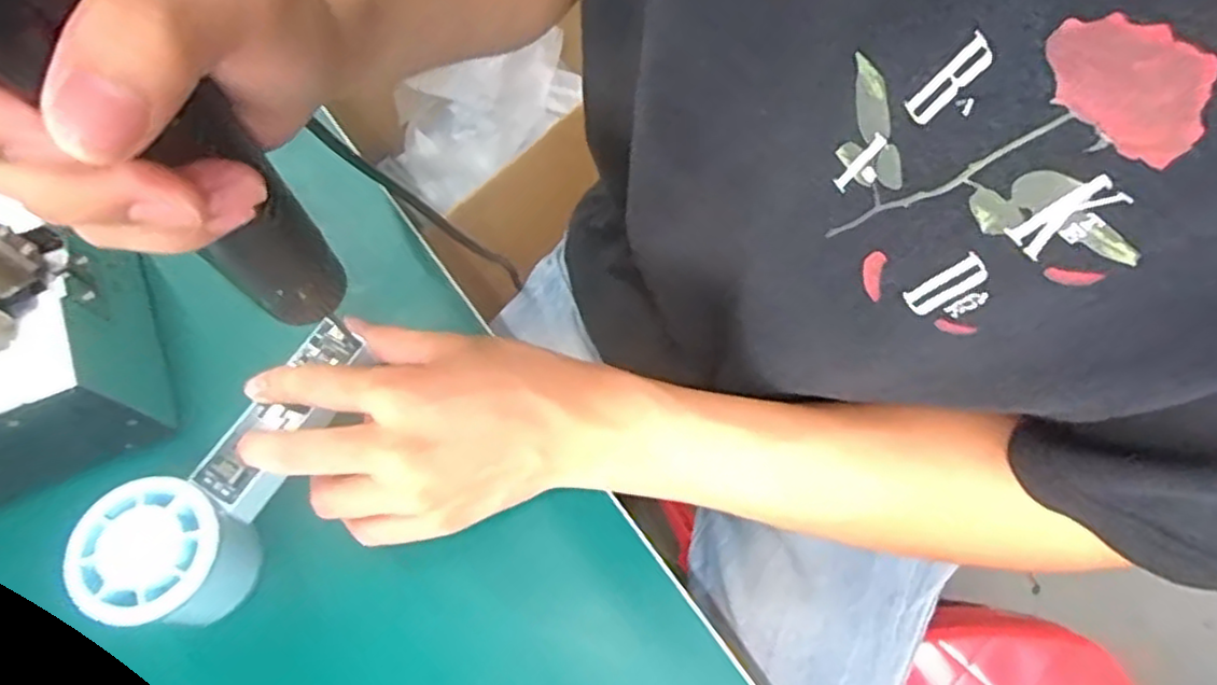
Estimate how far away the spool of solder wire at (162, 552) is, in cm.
31.6
